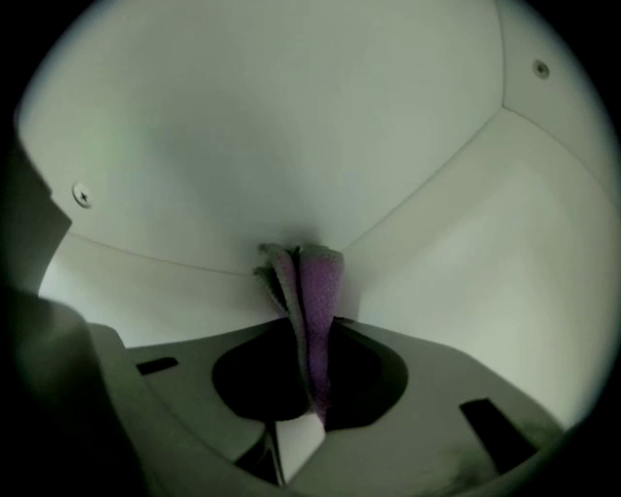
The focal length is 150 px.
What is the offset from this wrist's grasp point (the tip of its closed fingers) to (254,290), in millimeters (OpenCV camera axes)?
(-42, -15, 14)

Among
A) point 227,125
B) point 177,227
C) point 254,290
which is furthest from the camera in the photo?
point 254,290

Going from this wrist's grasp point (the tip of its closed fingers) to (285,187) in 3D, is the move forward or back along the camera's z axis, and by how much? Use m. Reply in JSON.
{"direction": "back", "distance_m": 0.031}

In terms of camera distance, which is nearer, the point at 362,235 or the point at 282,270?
the point at 282,270

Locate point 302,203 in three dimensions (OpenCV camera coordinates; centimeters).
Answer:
(-0.5, -2.7, 8.7)

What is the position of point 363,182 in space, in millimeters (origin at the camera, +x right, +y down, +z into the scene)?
(35, -43, 89)

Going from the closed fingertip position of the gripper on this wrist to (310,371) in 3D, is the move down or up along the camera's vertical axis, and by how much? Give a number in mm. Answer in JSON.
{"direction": "down", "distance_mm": 37}

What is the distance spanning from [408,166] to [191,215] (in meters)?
0.146

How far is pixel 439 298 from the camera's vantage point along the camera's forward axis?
0.083 metres

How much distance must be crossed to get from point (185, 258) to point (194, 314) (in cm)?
3.8

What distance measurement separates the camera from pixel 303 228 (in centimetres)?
10.5

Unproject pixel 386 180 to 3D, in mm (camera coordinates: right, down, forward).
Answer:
(54, -48, 93)

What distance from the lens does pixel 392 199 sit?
0.112 metres

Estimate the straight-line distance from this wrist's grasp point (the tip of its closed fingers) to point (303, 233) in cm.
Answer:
6.3

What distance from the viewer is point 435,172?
99 millimetres

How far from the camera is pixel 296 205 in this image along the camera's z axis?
87 mm

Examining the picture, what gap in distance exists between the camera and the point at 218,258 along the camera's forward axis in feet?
0.315

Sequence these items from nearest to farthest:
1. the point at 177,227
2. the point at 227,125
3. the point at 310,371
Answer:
1. the point at 227,125
2. the point at 177,227
3. the point at 310,371

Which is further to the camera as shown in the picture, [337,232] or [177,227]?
[337,232]

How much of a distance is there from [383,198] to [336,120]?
0.241 ft

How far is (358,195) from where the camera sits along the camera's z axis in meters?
0.097

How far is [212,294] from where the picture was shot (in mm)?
92

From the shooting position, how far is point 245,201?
7.3 centimetres

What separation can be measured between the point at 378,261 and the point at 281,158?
108mm

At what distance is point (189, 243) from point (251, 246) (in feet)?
0.135

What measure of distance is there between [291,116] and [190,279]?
0.113 m

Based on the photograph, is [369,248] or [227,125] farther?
[369,248]
